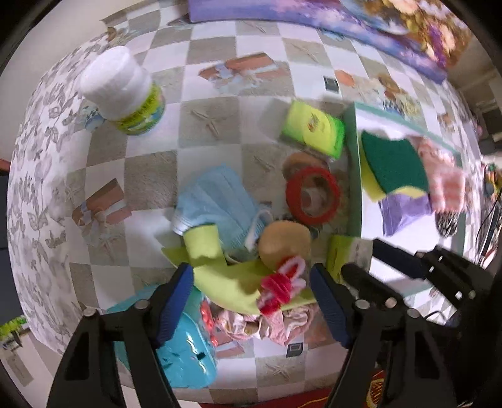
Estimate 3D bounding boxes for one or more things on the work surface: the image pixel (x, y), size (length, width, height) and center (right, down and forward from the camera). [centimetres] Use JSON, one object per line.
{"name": "blue face mask", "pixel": [218, 197], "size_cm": [8.4, 7.2, 2.4], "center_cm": [-2.4, 0.7, 17.5]}

